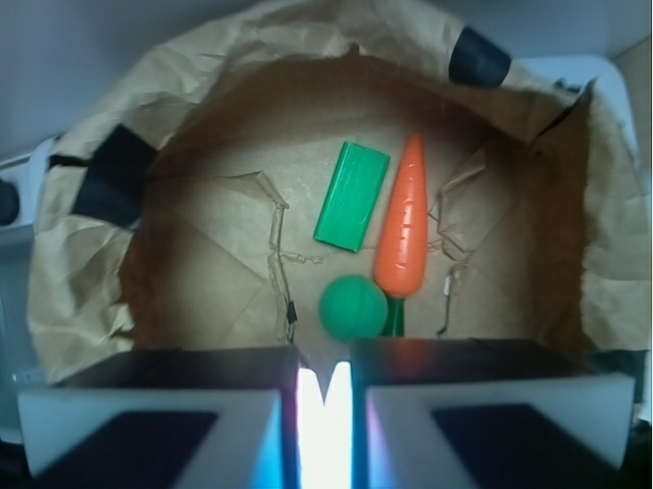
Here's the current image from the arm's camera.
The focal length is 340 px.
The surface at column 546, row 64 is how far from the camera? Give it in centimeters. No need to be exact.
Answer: 19
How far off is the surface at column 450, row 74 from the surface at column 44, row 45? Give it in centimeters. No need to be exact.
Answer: 27
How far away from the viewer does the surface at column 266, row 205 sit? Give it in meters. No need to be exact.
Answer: 0.21
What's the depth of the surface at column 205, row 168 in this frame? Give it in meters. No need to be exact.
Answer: 0.21
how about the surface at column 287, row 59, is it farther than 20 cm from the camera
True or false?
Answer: False.
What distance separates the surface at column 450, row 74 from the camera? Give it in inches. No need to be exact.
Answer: 4
